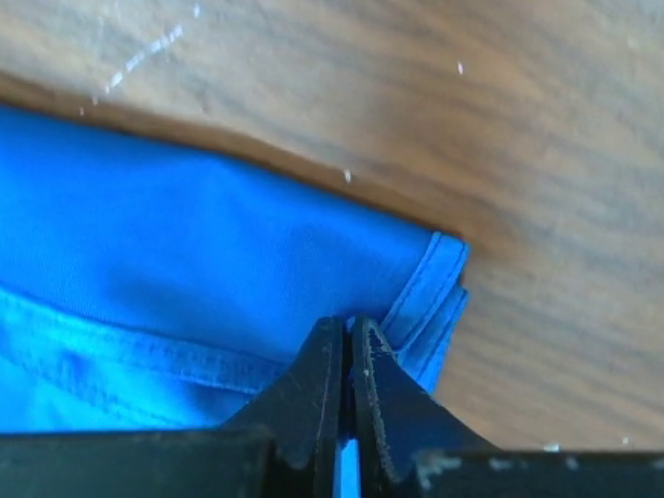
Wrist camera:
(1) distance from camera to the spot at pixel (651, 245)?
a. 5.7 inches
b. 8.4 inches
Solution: a
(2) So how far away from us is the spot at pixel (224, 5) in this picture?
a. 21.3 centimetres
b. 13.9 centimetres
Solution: b
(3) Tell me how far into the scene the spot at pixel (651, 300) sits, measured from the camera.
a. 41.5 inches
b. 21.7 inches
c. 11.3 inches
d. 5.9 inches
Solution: d
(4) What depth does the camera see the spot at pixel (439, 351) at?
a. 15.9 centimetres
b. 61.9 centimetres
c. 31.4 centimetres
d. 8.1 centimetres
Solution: a
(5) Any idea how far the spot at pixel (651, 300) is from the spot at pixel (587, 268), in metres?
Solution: 0.019 metres
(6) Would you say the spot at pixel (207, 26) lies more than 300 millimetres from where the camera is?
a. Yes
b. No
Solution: b
